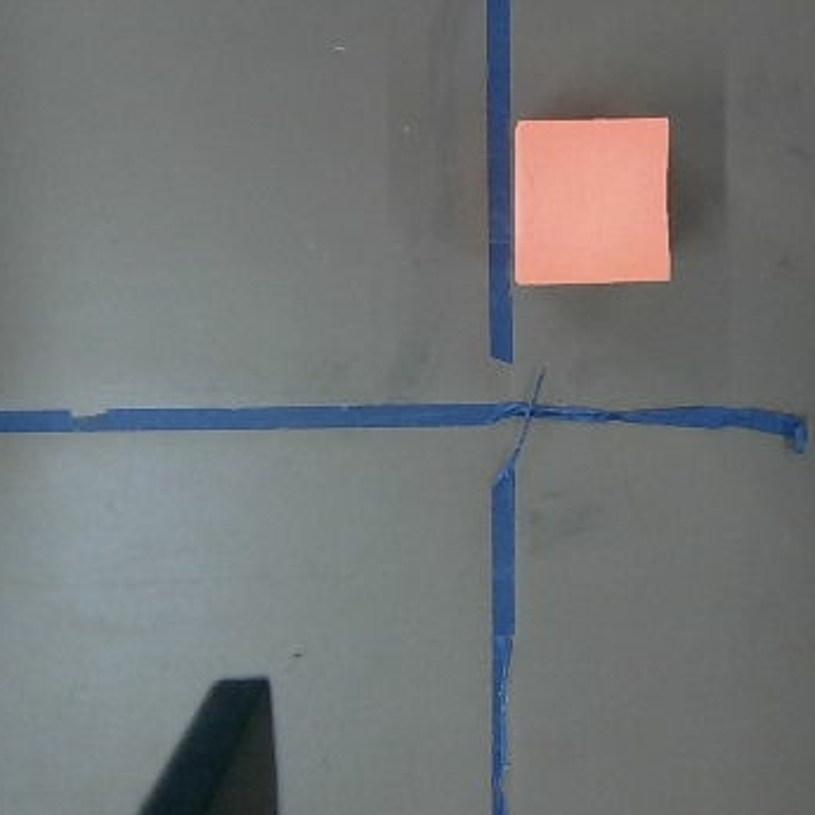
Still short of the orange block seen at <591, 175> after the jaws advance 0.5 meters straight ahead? no
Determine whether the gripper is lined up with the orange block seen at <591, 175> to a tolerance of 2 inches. no
